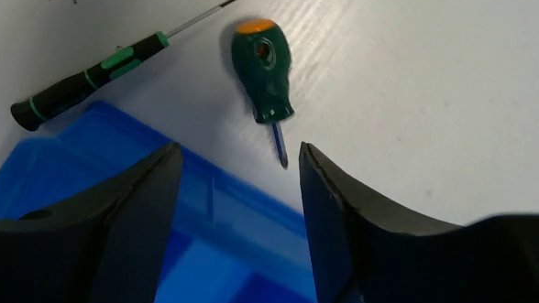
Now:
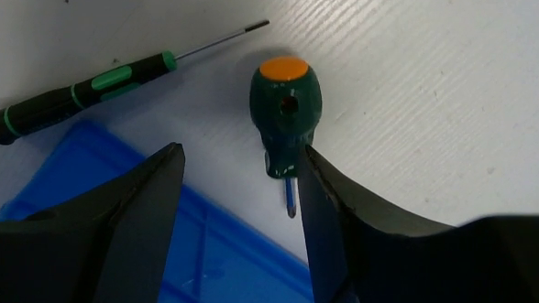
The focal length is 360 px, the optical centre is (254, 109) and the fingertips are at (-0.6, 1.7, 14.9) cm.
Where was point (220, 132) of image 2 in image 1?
[212, 97]
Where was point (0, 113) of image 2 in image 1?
[25, 102]
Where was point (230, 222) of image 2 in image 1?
[236, 184]
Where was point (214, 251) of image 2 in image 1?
[224, 203]
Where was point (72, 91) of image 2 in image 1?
[86, 74]
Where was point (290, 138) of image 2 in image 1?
[268, 82]
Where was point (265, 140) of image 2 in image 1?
[249, 90]
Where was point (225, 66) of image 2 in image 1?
[210, 38]
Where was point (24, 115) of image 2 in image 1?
[47, 99]
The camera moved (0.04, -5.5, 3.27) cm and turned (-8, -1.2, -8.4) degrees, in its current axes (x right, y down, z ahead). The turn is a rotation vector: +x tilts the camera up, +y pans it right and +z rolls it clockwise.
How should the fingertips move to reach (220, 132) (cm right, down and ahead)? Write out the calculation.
Same point in image 1: (212, 97)
Lens distortion: small
Without the rotation = (212, 97) rotated by (8, 1.2, 8.4) degrees = (225, 41)
Parallax in y = 41 − 132 = -91 px
Pixels from centre = 41 − 109 = -68 px
Depth = (focal length × move down − pixels from centre × move ahead) / parallax = (360 × (-5.5) − (-68) × 3.27) / (-91) = (-1980 − (-222.36)) / (-91) = -1757.64 / (-91) = 19.3 cm
Right of the camera = (x − centre x) × depth / focal length = (220 − 254) × 19.3 / 360 = -1.8 cm
Down from the camera = (y − centre y) × depth / focal length = (132 − 109) × 19.3 / 360 = 1.2 cm
Offset = (right, down, depth) − fingertips = (-1.8, 1.2, 19.3) − (-0.6, 1.7, 14.9) = (-1.2, -0.5, 4.4) cm
Between the fingers? no
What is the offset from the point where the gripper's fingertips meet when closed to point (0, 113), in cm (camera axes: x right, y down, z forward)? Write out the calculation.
Same point in image 1: (25, 102)
Lens distortion: small
Without the rotation = (25, 102) rotated by (8, 1.2, 8.4) degrees = (38, 19)
Parallax in y = 19 − 113 = -94 px
Pixels from centre = 19 − 109 = -90 px
Depth = (focal length × move down − pixels from centre × move ahead) / parallax = (360 × (-5.5) − (-90) × 3.27) / (-94) = (-1980 − (-294.3)) / (-94) = -1685.7 / (-94) = 17.9 cm
Right of the camera ≈ -12.8 cm
Down from the camera ≈ 0.2 cm
Offset = (right, down, depth) − fingertips = (-12.8, 0.2, 17.9) − (-0.6, 1.7, 14.9) = (-12.2, -1.5, 3.0) cm
Between the fingers? no
